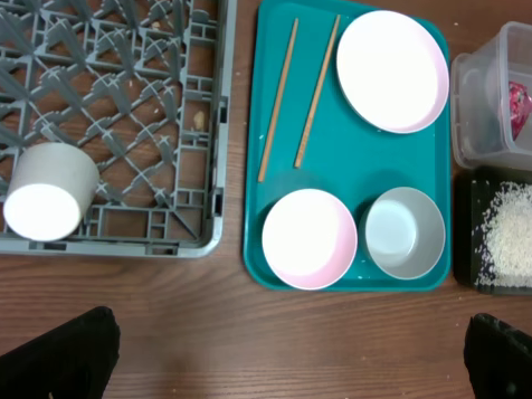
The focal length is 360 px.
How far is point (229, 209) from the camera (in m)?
0.463
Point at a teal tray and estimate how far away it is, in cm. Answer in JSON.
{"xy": [364, 160], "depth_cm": 52.1}
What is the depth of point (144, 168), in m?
0.438
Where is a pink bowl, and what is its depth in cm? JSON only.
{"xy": [310, 226], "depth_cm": 46.4}
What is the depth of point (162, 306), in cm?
42.9
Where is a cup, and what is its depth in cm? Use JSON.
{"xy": [54, 180], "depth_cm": 31.5}
